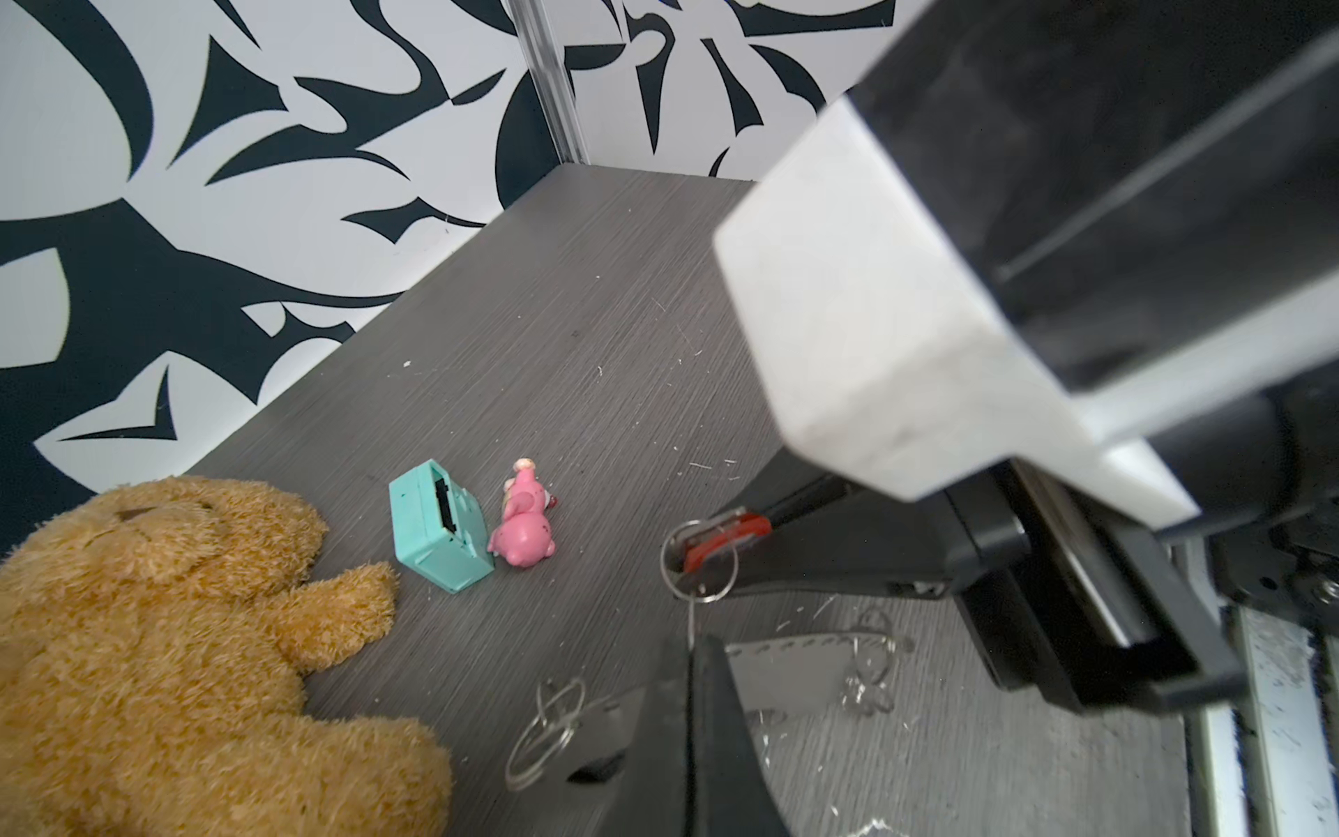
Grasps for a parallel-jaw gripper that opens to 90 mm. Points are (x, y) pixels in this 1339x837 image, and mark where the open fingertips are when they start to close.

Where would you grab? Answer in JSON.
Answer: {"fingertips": [[535, 580], [538, 475]]}

